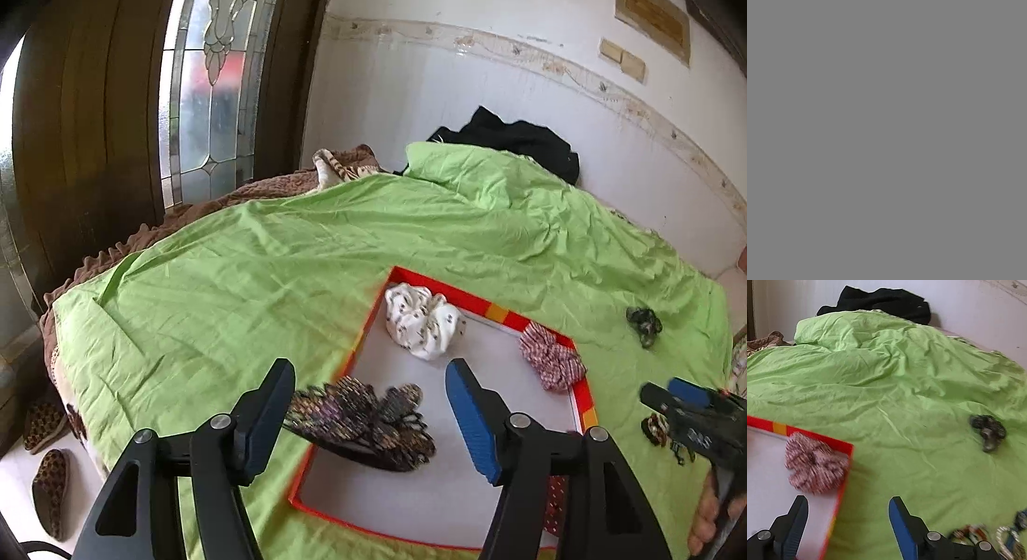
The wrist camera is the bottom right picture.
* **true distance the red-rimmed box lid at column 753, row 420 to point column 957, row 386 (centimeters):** 46.4
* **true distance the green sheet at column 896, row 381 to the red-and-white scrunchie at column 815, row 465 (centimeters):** 34.5
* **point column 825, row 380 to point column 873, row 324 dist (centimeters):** 24.9
